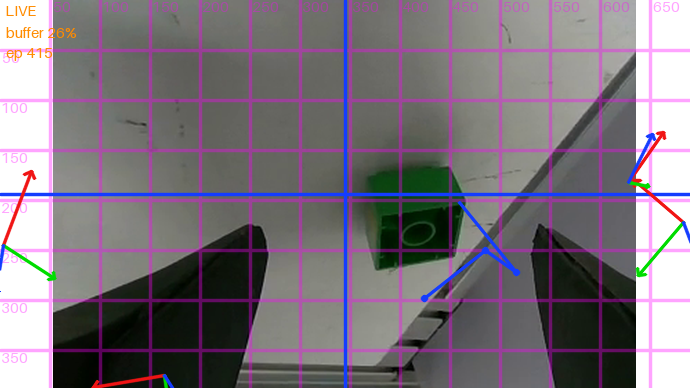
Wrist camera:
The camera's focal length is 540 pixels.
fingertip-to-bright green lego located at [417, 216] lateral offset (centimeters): right: 0.5
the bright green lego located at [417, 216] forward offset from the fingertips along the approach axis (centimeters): 2.8
